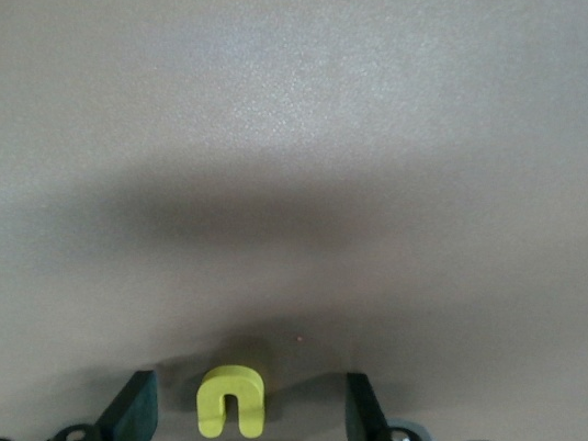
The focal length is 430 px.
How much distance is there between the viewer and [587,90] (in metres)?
0.138

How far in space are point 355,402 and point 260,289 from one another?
0.157 ft

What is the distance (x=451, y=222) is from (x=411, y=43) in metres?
0.059

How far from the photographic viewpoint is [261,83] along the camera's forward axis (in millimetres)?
137

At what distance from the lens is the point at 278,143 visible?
14.0 cm

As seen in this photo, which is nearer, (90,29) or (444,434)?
(90,29)

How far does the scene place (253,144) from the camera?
0.140 metres

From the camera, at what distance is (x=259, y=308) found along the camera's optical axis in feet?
0.486

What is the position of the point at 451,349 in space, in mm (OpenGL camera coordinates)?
(56, -46, -151)

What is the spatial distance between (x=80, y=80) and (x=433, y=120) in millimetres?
115

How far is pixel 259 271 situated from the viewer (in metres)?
0.146

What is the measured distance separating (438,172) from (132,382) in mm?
124

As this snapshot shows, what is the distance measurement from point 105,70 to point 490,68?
123 millimetres

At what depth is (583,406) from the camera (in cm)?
15.4

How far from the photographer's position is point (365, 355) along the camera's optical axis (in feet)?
0.495

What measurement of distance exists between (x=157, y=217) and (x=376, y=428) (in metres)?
0.095

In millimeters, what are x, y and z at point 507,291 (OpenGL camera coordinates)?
(74, -25, -148)

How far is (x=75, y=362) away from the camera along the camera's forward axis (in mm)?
150

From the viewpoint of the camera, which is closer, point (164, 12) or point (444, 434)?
point (164, 12)

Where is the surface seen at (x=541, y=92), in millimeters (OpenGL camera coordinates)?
(79, 41, -138)
